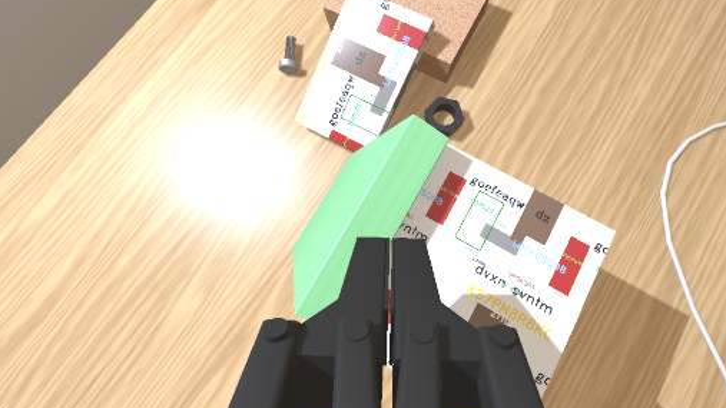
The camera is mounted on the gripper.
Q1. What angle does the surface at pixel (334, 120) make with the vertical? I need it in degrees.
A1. About 70°.

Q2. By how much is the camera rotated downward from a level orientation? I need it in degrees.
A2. About 79°.

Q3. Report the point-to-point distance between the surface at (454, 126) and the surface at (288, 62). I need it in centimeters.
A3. About 13.7 cm.

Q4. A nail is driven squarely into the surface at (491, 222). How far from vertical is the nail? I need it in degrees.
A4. About 0°.

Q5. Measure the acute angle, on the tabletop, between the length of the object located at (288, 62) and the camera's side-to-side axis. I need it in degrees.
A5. About 88°.

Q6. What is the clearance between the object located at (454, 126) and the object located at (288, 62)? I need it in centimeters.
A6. About 10.7 cm.

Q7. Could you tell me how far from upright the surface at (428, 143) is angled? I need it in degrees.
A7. About 70°.

